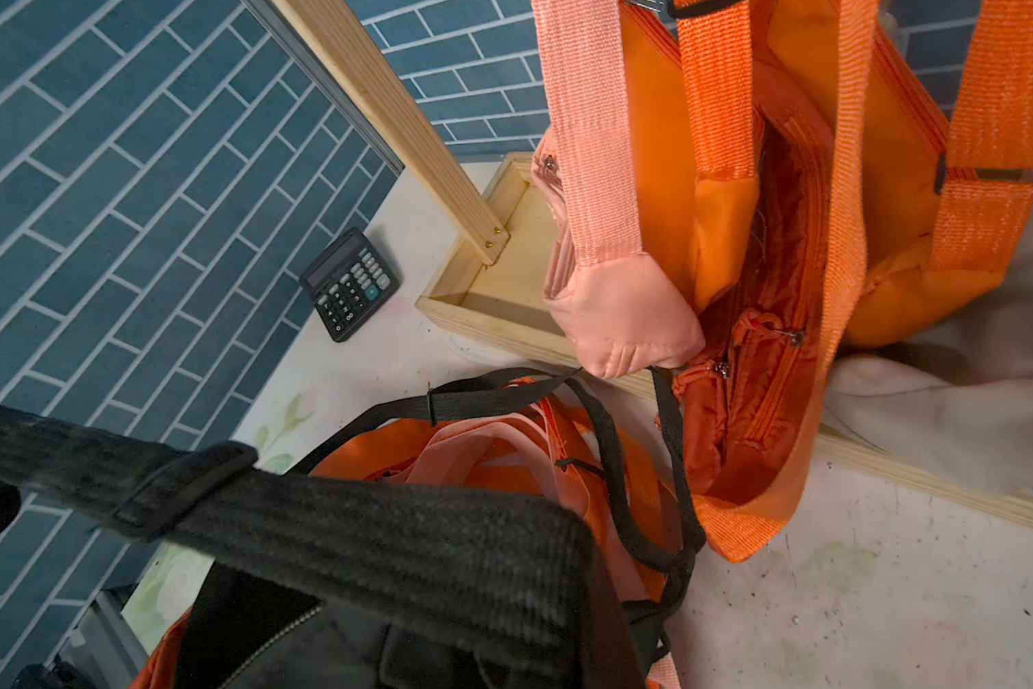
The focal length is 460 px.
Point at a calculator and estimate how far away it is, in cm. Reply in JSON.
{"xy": [350, 281], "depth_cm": 67.6}
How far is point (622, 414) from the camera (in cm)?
41.6
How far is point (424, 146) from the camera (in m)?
0.479
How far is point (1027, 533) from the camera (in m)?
0.278
